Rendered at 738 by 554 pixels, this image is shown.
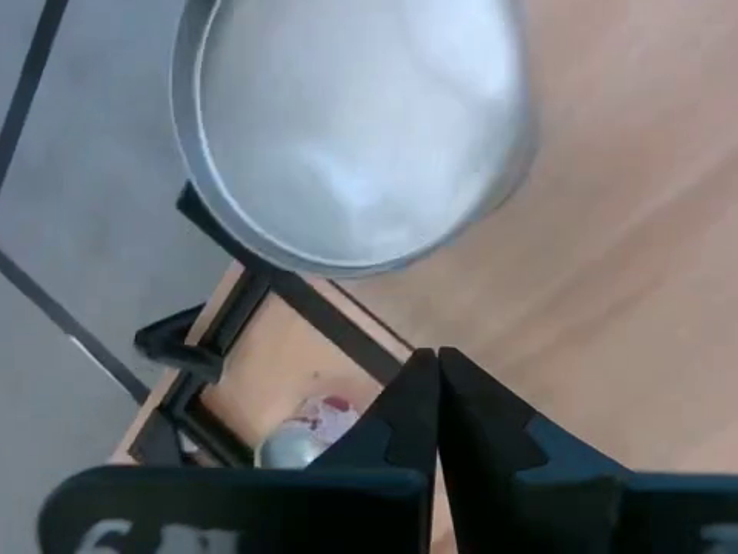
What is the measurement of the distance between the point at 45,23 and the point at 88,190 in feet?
1.574

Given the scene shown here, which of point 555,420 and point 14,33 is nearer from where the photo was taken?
point 555,420

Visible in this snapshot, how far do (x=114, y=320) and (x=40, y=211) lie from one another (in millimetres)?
427

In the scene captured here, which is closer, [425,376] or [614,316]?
[425,376]

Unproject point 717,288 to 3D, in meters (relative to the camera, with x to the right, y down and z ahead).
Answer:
(0.114, 0.004, 0.157)

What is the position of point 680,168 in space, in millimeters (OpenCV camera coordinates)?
(99, -35, 155)

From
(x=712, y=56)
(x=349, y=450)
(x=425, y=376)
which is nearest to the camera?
(x=349, y=450)

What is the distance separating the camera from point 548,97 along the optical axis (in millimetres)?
164

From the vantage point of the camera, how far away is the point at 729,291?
156mm

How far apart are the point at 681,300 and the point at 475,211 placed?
0.245 ft

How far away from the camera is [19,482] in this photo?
1939 millimetres

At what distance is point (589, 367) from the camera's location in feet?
0.576

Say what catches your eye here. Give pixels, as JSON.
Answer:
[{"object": "silver-topped can", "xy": [352, 123]}]

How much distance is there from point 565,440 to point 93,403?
6.447 feet

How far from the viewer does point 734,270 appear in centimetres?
15.5

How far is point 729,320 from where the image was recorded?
15.8cm

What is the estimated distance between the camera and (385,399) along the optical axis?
7.8 centimetres

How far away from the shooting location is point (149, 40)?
1.347 metres
